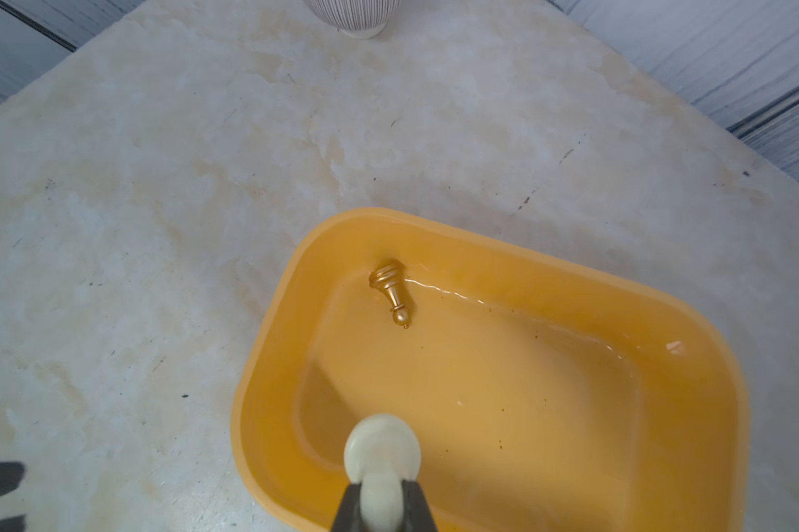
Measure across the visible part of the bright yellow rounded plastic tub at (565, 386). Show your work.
Actual span ≈ 24.5 cm
Edge pixels: (254, 344), (744, 489)
Span in pixels = sqrt((744 - 254)^2 + (489 - 344)^2) = 511 px
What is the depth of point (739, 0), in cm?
24.8
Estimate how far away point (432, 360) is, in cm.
24.4
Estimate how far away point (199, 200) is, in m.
0.297
